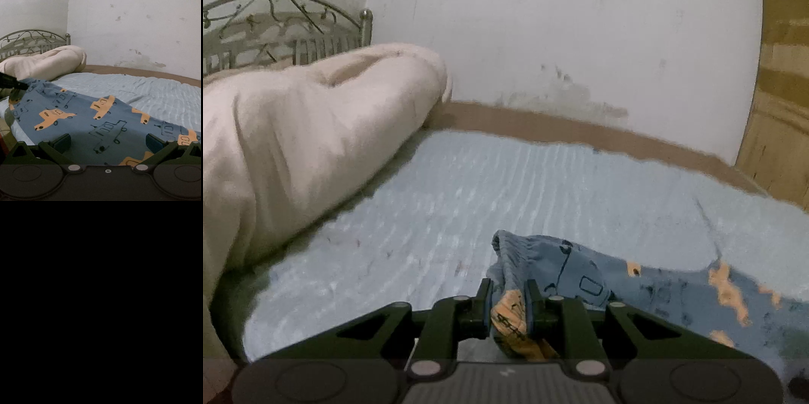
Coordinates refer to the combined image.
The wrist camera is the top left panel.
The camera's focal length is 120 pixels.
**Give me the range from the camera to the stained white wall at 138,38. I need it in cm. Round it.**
126 centimeters.

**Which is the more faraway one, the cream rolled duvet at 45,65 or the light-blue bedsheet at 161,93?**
The cream rolled duvet.

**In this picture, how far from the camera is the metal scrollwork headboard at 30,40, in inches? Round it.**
48 inches.

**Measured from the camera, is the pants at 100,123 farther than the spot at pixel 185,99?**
Nope.

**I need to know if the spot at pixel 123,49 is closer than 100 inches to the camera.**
Yep.

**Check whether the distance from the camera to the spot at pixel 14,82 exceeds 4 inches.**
Yep.

